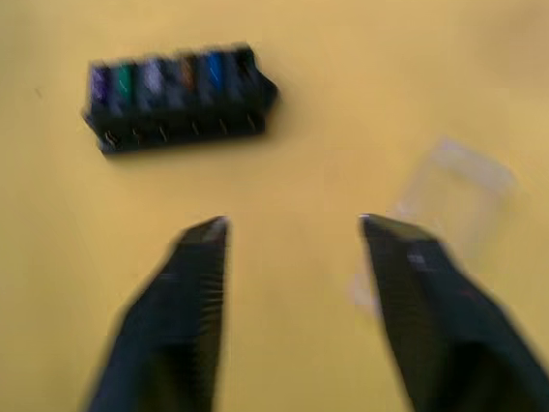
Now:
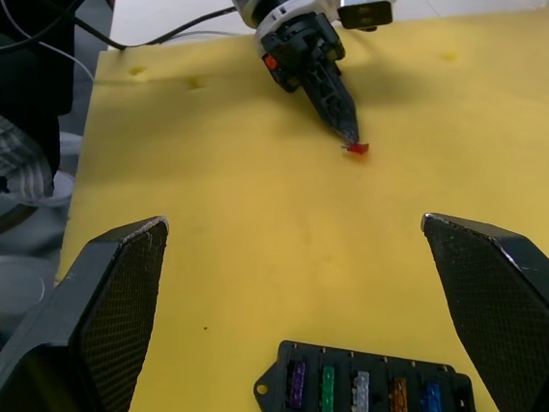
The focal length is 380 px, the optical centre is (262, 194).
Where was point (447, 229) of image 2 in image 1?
on the gripper
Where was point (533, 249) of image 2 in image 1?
on the gripper
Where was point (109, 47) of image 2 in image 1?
out of view
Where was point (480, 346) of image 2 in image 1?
on the gripper
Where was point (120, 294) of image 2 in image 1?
on the gripper
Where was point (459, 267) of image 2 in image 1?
on the gripper
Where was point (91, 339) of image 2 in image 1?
on the gripper
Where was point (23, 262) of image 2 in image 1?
out of view
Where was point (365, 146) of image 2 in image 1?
out of view
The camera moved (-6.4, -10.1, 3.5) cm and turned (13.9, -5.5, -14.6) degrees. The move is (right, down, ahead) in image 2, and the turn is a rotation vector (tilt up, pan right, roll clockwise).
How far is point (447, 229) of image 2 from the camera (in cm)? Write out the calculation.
Same point in image 1: it moves with the camera, so can't triangulate
Depth ≈ 9.3 cm
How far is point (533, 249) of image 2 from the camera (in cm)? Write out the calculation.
Same point in image 1: it moves with the camera, so can't triangulate
Depth ≈ 7.3 cm
